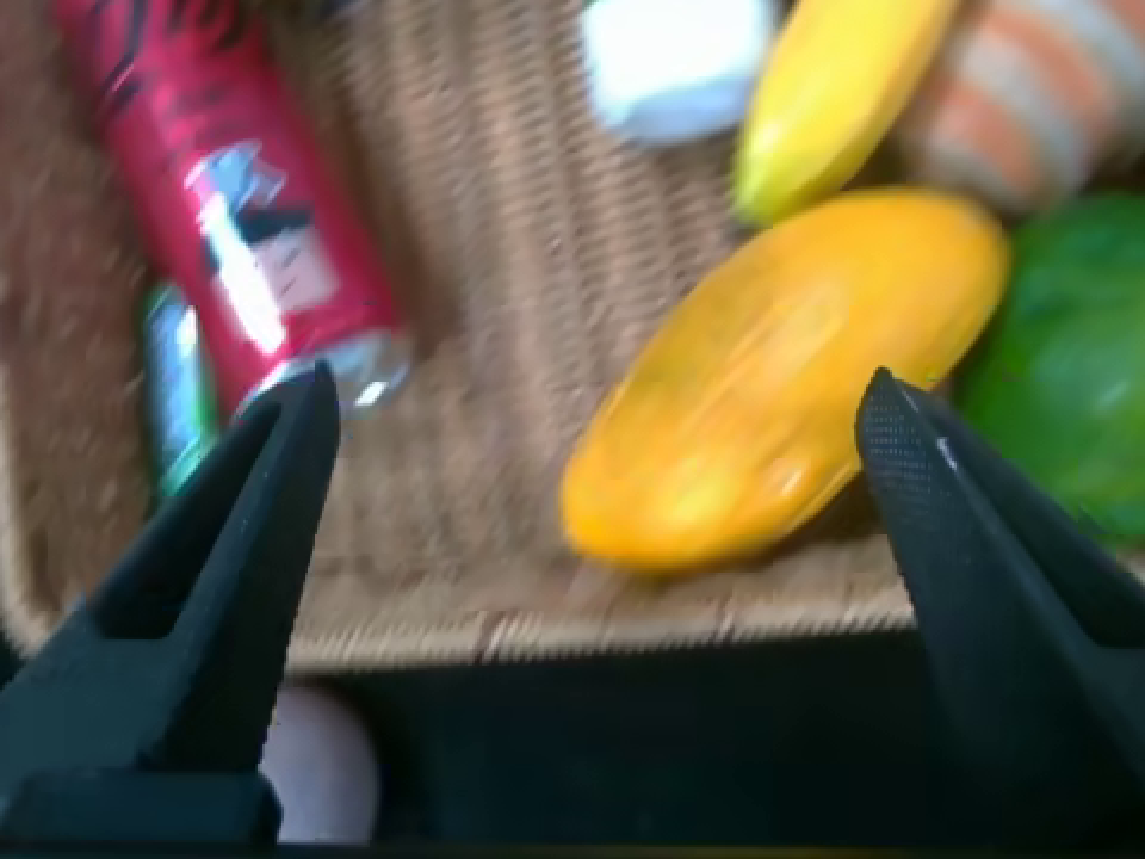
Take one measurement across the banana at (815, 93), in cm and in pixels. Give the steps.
Real span ≈ 3.2 cm
Edge pixels: (764, 68), (888, 130)
Apparent span = √((888 - 764)² + (130 - 68)²) = 139 px
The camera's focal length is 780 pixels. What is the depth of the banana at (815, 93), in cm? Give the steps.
Distance from the camera = focal length · real span / apparent span = 780 · 3.2 / 139 = 18.0 cm
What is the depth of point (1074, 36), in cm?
17.8
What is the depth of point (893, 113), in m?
0.18
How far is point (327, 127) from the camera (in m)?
0.26
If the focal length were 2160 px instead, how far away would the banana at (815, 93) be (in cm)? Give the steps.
Distance from the camera = focal length · real span / apparent span = 2160 · 3.2 / 139 = 49.7 cm
